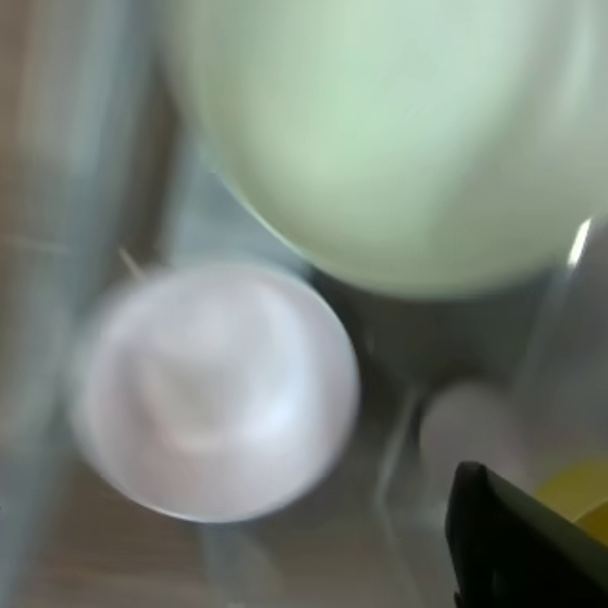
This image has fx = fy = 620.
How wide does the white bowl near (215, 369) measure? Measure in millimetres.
In reality, the white bowl near (215, 369) is 146 millimetres wide.
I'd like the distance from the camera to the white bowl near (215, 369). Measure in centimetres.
The distance from the camera to the white bowl near (215, 369) is 32.1 centimetres.
